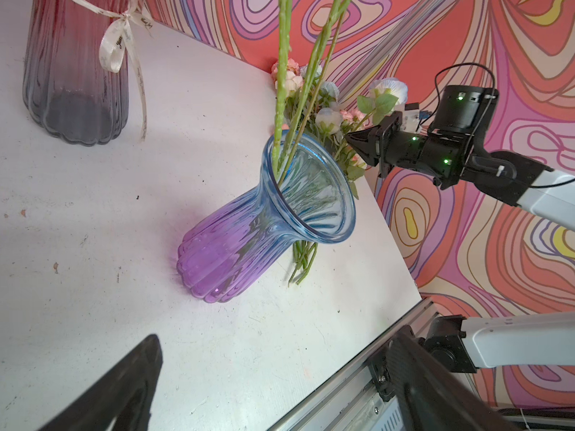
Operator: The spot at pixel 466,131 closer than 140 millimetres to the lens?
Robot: No
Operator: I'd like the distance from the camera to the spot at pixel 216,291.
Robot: Approx. 28 centimetres
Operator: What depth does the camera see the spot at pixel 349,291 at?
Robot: Approx. 52 centimetres
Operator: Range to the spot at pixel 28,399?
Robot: Approx. 19 centimetres
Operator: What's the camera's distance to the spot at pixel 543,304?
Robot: Approx. 60 centimetres
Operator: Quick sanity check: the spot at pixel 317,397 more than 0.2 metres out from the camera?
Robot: Yes
